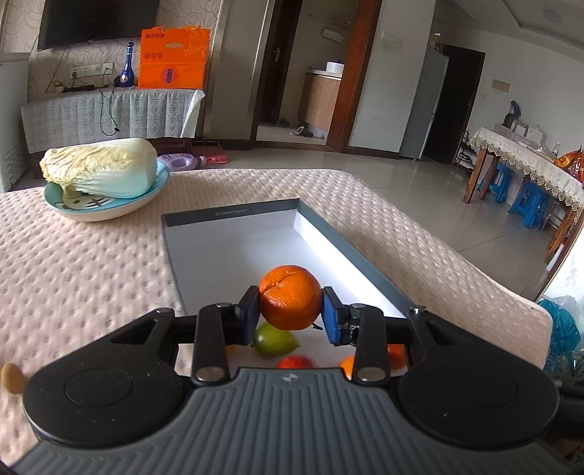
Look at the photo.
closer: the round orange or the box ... round orange
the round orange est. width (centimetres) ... 3.1
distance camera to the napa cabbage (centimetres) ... 28.9
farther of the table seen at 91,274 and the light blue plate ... light blue plate
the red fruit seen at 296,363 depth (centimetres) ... 16.3
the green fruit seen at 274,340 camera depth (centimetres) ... 18.3
